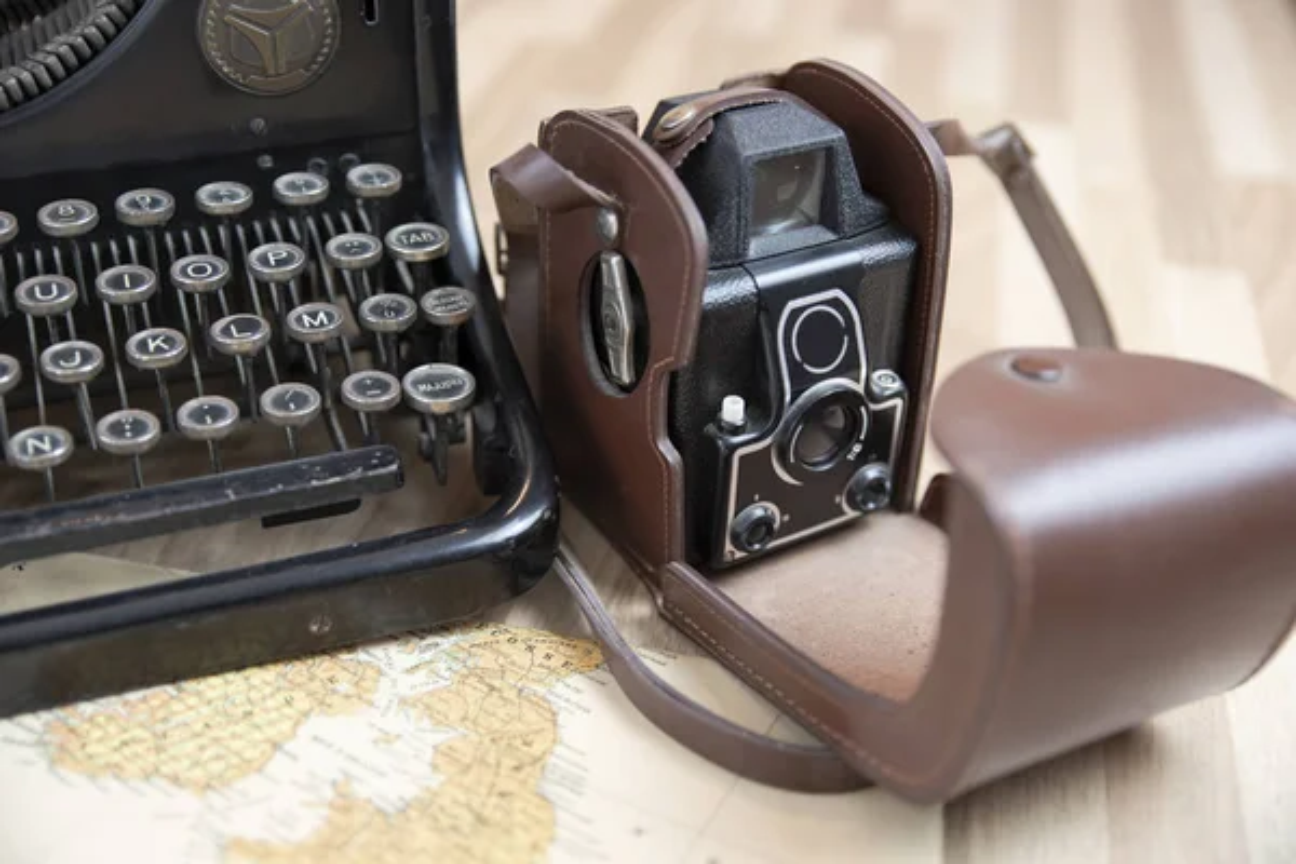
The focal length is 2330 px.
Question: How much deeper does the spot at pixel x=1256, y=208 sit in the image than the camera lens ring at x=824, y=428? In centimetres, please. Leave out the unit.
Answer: 17.8

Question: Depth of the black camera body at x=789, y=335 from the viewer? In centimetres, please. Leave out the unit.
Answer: 54.8

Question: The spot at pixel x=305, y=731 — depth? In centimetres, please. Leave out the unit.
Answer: 53.2

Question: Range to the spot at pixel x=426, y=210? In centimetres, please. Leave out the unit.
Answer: 61.8

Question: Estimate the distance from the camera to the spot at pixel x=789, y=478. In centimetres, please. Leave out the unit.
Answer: 56.5

